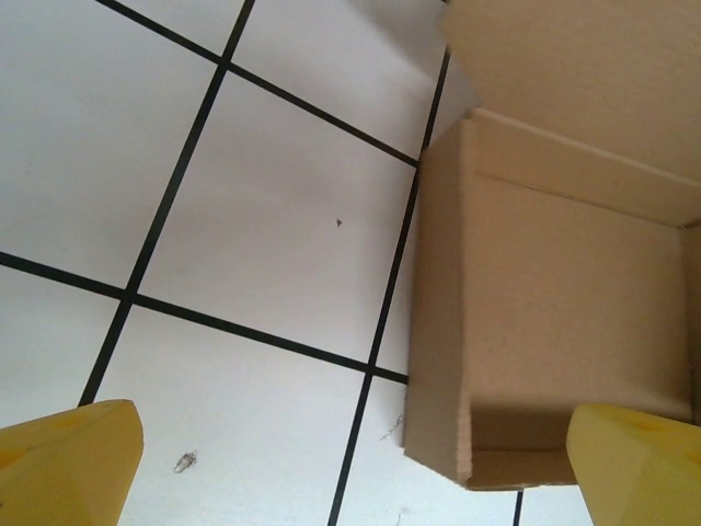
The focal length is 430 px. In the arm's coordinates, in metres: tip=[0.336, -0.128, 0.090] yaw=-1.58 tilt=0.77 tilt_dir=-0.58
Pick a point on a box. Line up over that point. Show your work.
Box: at (559, 271)
Going straight down, the gripper lands at: (253, 386)
Gap right in the image ≈ 0.163 m
Gap up in the image ≈ 0.053 m
Image right, in the arm's axes = (cos(yaw), sin(yaw)) = (cos(-1.58), sin(-1.58)) = (-0.009, -1.000)
Image up, in the arm's axes = (-sin(yaw), cos(yaw)) = (1.000, -0.009)
Move = gap right × image right + gap up × image up = 0.163 × (-0.009, -1.000) + 0.053 × (1.000, -0.009) = (0.052, -0.163) m
Target = tip + move = (0.336, -0.128) + (0.052, -0.163) = (0.388, -0.291) m
Distance to move = √(0.052² + (-0.163)²) = 0.171 m
Lined up before moving (within 0.02 m)? 0.171 ≥ 0.02, so no
